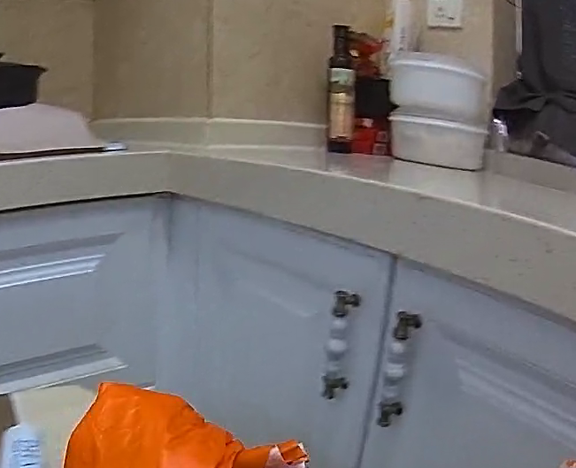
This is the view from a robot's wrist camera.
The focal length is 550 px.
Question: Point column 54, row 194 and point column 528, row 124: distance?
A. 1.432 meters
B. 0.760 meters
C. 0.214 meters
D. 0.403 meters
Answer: B

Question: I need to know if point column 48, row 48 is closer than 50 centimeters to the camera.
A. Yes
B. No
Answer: B

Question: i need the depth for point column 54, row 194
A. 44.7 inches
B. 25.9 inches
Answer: B

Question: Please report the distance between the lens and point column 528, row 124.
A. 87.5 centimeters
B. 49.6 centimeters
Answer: A

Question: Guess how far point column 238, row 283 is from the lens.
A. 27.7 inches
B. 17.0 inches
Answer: A

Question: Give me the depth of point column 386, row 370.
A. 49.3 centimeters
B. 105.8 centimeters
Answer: A

